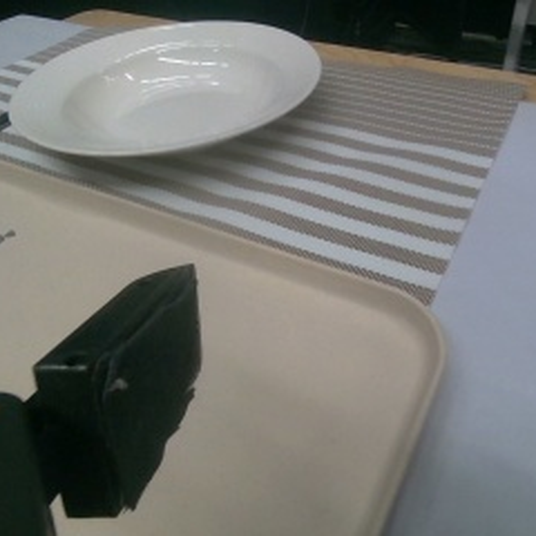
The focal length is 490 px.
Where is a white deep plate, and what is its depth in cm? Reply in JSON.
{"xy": [166, 88], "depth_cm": 39.4}
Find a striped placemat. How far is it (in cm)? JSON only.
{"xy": [347, 184], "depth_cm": 30.2}
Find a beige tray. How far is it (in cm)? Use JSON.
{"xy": [291, 447], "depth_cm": 18.2}
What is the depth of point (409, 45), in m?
2.04
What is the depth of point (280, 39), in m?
0.39
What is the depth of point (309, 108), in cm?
37.4
